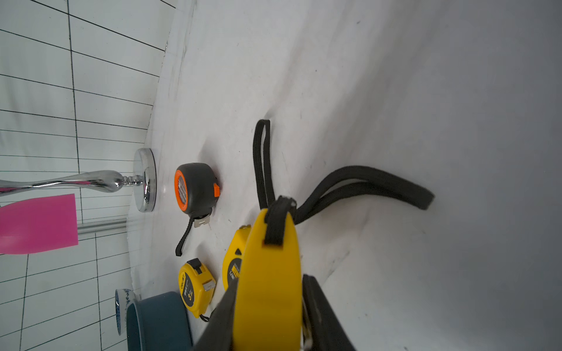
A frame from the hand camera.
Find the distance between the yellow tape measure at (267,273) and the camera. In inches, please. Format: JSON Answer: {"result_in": 2.5}
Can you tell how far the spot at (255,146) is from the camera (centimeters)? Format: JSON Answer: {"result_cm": 16.9}
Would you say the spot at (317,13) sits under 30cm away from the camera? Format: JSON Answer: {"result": true}
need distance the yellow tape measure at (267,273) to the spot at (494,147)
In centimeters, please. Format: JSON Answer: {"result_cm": 9.6}
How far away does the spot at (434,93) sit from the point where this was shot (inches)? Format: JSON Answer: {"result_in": 3.5}
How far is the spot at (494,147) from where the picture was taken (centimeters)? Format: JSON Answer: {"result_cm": 7.6}
